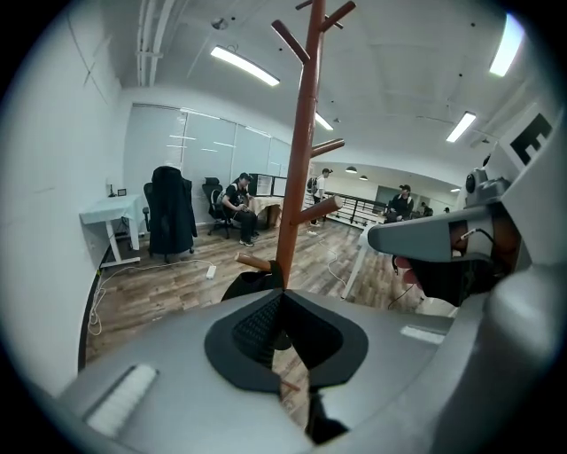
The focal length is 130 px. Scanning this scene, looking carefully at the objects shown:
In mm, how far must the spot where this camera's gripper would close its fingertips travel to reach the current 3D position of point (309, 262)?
2006

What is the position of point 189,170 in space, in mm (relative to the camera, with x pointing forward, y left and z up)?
(2155, 1793, 1046)

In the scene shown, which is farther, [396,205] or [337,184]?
[337,184]

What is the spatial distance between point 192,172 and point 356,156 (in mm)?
4734

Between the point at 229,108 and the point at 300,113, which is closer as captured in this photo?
the point at 300,113

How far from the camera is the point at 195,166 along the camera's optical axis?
7.269 feet

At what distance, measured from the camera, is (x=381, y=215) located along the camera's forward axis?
3.06 m

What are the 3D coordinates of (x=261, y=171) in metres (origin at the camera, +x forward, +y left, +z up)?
(3.460, 0.567, 1.457)

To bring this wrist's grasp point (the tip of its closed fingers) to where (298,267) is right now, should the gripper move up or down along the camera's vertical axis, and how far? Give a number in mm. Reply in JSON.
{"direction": "down", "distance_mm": 550}

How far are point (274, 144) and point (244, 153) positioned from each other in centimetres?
105.9

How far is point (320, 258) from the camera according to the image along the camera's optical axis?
217.5 centimetres

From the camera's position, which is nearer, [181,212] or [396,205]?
[181,212]

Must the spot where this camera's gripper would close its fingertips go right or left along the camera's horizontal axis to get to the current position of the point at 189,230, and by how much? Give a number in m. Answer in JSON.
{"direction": "left", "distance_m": 1.143}

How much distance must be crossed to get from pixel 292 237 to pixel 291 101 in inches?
183.20

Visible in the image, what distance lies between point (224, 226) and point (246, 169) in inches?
59.02

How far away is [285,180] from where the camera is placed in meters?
2.93

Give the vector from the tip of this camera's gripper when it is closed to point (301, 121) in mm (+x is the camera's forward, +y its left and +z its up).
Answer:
(61, -21, 211)

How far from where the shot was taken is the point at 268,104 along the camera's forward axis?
9.177 ft

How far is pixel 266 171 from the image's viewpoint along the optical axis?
356.8 centimetres

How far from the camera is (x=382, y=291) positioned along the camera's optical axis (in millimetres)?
1453

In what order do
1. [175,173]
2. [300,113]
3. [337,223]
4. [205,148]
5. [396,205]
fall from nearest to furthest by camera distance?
1. [300,113]
2. [175,173]
3. [205,148]
4. [396,205]
5. [337,223]

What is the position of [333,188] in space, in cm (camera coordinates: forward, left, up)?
(536.5, -215.9, 156.2)

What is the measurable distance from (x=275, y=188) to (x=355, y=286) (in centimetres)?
241.3

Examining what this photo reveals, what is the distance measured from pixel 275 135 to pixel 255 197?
2136 millimetres

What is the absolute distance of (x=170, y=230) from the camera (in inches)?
48.96

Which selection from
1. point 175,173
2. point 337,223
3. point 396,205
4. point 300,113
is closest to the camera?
point 300,113

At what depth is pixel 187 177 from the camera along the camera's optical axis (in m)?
2.18
